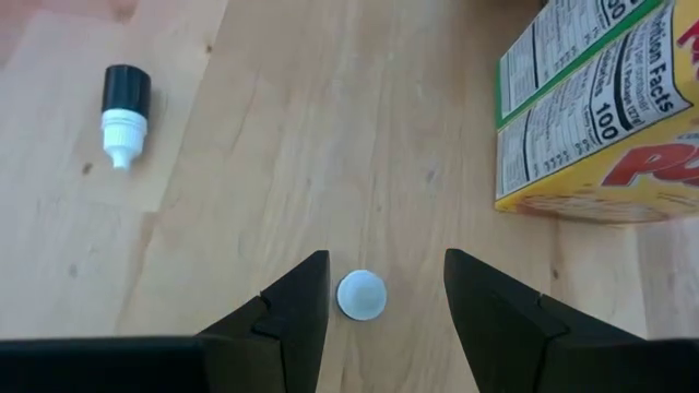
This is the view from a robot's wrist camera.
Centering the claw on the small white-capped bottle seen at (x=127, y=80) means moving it 0.113m to the left and 0.052m up.
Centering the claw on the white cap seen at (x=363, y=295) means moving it 0.006m to the left and 0.018m down.
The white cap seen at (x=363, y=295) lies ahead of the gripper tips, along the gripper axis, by 0.008m.
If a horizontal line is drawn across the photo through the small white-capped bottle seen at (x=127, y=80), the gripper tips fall below it.
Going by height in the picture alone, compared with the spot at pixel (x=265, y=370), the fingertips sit higher.
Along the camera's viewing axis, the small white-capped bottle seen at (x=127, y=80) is 0.160m out.
